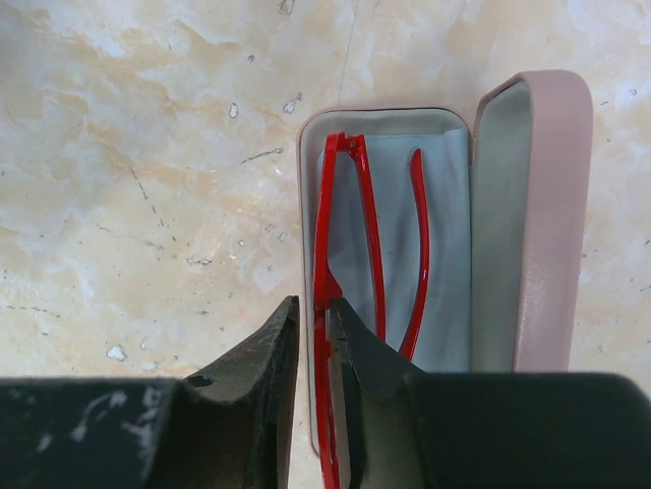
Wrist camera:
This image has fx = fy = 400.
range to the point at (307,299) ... 186 millimeters
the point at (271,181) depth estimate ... 176 millimeters
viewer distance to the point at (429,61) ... 164 millimeters
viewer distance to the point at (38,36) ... 165 millimeters
